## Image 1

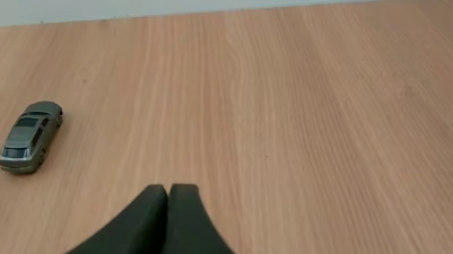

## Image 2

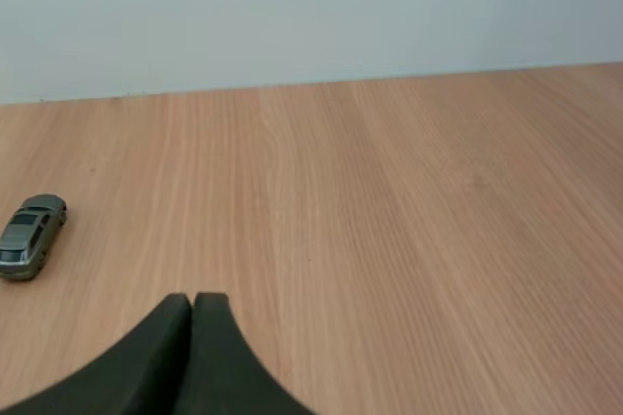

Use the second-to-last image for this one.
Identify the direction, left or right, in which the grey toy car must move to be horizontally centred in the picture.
right
